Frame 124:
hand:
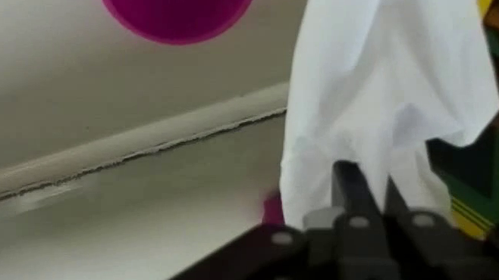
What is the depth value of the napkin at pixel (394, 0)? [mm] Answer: Relative to the camera, the napkin at pixel (394, 0) sits at a depth of 145 millimetres.
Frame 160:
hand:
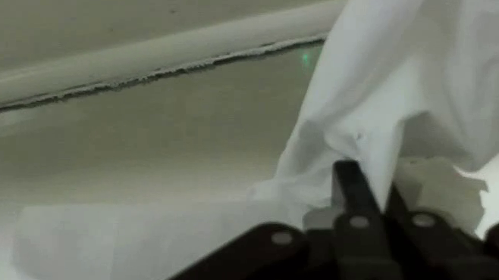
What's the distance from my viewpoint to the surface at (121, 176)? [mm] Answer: Along the camera's viewing axis, the surface at (121, 176) is 308 millimetres out.
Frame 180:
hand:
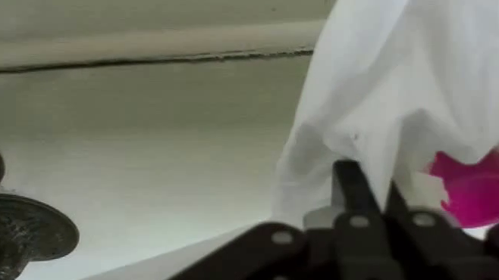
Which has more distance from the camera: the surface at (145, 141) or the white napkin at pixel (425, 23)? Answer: Of the pair the white napkin at pixel (425, 23) and the surface at (145, 141), the one farther out is the surface at (145, 141).
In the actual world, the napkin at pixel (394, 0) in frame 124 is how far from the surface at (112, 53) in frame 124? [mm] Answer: The napkin at pixel (394, 0) in frame 124 and the surface at (112, 53) in frame 124 are 170 millimetres apart.
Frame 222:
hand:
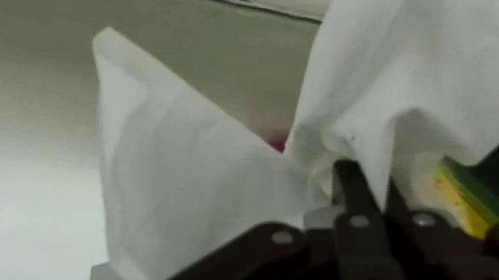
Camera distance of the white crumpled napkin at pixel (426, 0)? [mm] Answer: The range from the camera to the white crumpled napkin at pixel (426, 0) is 144 millimetres.
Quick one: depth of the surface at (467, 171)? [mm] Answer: The surface at (467, 171) lies at roughly 310 millimetres from the camera.
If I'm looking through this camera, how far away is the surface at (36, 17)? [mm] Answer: The estimated depth of the surface at (36, 17) from the camera is 282 millimetres.
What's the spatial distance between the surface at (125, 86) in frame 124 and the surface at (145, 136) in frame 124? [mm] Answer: The distance from the surface at (125, 86) in frame 124 to the surface at (145, 136) in frame 124 is 41 millimetres.
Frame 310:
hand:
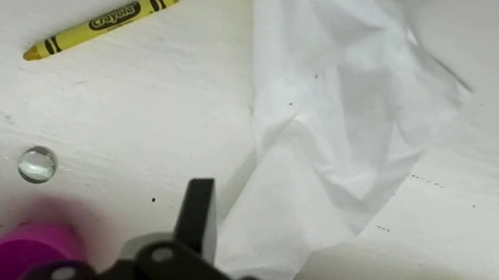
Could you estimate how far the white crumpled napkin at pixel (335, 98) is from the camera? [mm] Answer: The range from the camera to the white crumpled napkin at pixel (335, 98) is 315 millimetres.
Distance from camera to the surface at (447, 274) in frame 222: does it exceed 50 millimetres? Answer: yep
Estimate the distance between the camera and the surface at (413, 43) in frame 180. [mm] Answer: The surface at (413, 43) in frame 180 is at a depth of 148 millimetres.
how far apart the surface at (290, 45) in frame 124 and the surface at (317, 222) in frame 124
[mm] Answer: The real-world distance between the surface at (290, 45) in frame 124 and the surface at (317, 222) in frame 124 is approximately 160 millimetres.
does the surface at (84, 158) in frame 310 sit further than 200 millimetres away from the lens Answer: yep
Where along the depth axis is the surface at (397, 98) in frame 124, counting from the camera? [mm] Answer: The surface at (397, 98) in frame 124 lies at roughly 151 millimetres from the camera.
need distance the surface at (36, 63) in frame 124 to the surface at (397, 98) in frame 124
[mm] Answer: The distance from the surface at (36, 63) in frame 124 to the surface at (397, 98) in frame 124 is 193 millimetres.
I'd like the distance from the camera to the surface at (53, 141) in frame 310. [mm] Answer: Along the camera's viewing axis, the surface at (53, 141) in frame 310 is 321 millimetres out.
